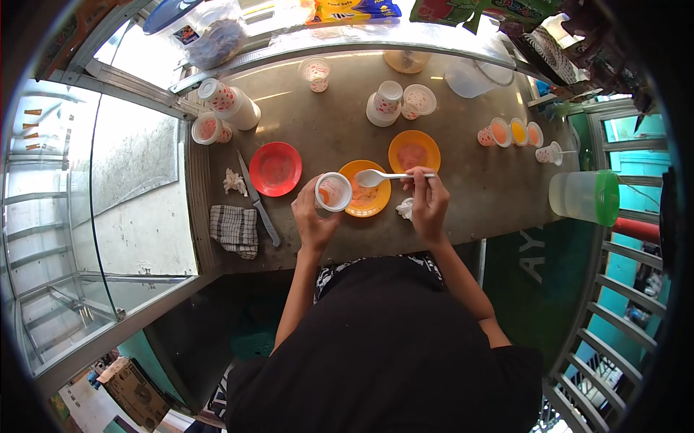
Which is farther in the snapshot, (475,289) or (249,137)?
(249,137)

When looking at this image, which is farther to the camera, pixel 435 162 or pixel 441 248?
pixel 435 162

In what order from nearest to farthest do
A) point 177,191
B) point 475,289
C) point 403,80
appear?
point 475,289, point 177,191, point 403,80

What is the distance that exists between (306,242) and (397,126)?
337 mm

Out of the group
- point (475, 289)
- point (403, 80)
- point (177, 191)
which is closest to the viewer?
point (475, 289)

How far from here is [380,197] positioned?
0.49m

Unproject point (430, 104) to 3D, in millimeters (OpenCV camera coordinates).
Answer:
(200, -255, 401)

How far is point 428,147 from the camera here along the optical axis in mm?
465

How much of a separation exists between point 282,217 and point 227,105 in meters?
0.28

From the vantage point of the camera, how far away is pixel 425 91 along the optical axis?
0.39m

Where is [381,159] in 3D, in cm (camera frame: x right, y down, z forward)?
(9.8, -14.3, 48.2)

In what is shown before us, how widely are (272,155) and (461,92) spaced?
0.52 m

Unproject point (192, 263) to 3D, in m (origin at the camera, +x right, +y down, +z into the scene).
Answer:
(-0.318, 0.089, 0.405)

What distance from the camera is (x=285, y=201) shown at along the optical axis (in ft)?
1.64

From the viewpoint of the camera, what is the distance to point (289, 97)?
0.47 metres

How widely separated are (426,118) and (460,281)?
39.3 centimetres

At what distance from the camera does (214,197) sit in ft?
1.63

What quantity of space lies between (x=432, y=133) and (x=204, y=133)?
54.8 centimetres

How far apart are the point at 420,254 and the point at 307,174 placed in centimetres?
33.5

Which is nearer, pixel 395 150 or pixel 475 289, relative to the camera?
pixel 475 289

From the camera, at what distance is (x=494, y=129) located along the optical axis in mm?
416

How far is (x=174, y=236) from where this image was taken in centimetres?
40.6

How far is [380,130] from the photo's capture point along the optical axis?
1.562ft
